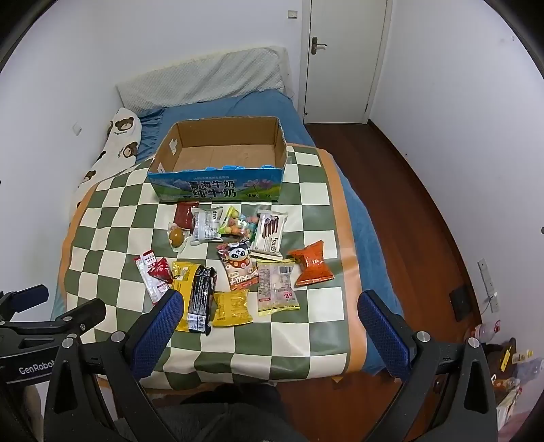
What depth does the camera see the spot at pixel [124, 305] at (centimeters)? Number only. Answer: 42.8
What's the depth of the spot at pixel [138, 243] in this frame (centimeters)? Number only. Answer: 50.8
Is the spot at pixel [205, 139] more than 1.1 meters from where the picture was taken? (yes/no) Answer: no
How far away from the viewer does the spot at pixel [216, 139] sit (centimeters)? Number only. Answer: 63.3
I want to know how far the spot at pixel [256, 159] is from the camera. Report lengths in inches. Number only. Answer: 24.6
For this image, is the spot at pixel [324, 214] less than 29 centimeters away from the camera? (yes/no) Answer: no
